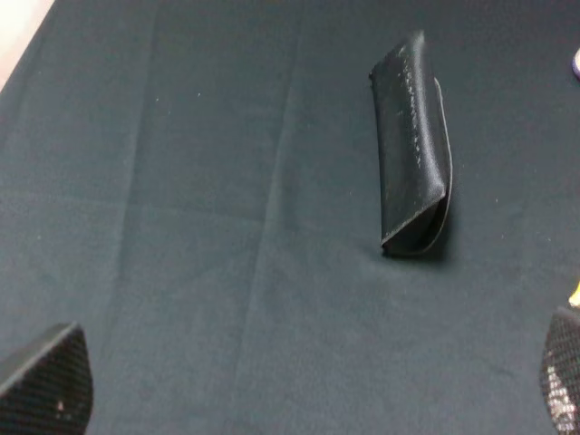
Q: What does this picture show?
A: A black case with pale stitching sits on a dark, creased cloth, with the gripper's textured fingers at the lower corners and parts of other objects at the right edge.
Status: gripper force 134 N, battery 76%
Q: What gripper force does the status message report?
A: The reported gripper force is 134 N.
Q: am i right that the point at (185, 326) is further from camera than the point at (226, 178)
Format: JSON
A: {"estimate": false}
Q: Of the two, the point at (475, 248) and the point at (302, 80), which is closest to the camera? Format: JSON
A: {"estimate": "point at (475, 248)"}
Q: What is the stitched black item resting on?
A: A dark cloth
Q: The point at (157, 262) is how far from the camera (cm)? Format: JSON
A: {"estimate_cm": 39.7}
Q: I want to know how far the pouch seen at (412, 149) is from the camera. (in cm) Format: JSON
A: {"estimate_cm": 39.4}
